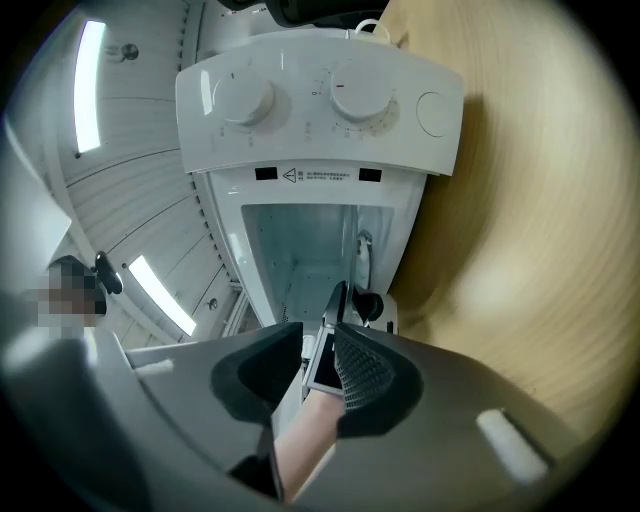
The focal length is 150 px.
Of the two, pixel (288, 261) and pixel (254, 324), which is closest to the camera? pixel (288, 261)
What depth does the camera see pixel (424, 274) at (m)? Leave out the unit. 0.163
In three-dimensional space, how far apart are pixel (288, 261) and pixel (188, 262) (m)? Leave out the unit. 2.720
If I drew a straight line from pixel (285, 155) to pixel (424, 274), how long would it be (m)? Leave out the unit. 0.193
